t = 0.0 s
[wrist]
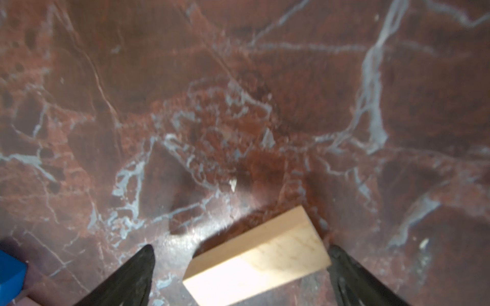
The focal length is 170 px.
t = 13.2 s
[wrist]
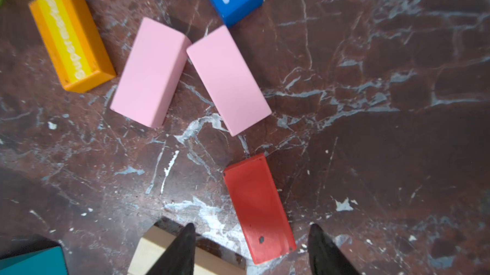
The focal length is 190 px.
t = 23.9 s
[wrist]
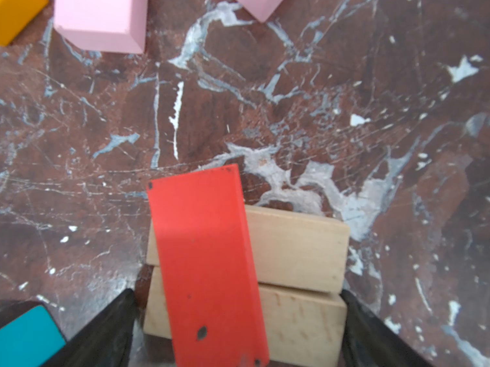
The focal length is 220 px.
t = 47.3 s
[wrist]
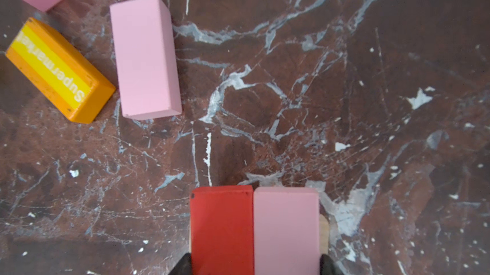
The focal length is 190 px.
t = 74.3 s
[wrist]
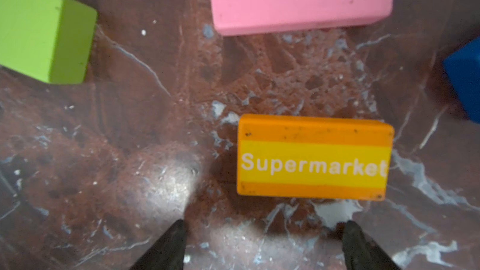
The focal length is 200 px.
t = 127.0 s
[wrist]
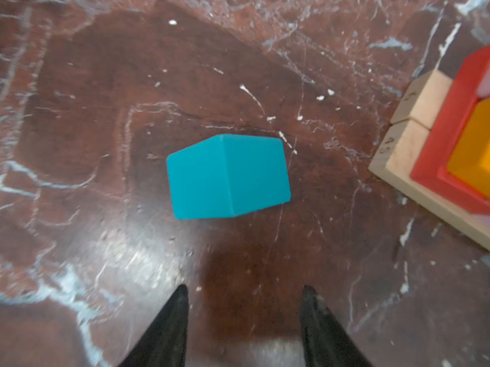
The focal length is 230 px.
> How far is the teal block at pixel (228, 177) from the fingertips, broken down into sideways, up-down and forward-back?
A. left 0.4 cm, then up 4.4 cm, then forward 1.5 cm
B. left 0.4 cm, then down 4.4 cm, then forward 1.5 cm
A
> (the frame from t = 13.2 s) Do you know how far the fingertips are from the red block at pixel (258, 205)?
2.5 cm
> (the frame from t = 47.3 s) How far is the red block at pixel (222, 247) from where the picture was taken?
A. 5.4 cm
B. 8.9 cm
B
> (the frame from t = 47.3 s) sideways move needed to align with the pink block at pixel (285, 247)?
Right 1.5 cm
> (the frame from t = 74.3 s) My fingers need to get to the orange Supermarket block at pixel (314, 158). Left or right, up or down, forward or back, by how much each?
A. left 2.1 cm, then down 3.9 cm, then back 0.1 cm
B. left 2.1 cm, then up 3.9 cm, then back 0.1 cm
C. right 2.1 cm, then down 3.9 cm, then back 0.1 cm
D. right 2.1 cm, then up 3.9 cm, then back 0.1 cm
D
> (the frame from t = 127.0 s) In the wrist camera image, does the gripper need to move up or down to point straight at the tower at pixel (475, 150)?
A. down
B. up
B
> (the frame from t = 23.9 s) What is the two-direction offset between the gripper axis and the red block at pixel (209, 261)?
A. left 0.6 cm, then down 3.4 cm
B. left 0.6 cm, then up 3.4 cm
B
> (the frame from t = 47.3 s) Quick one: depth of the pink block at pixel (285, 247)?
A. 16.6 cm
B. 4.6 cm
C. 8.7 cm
C
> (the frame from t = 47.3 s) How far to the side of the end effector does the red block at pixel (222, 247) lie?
Left 1.4 cm
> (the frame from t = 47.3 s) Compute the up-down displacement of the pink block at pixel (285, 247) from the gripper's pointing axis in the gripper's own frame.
Up 1.2 cm
